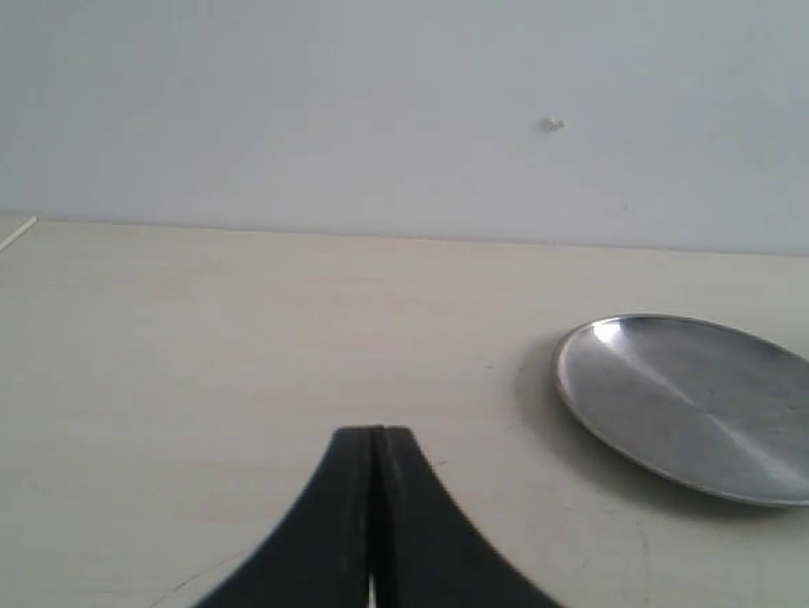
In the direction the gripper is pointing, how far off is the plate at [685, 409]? around 30.3 cm
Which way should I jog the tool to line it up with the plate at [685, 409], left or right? right
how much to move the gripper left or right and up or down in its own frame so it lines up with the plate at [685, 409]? right: 21.3 cm / down: 16.1 cm
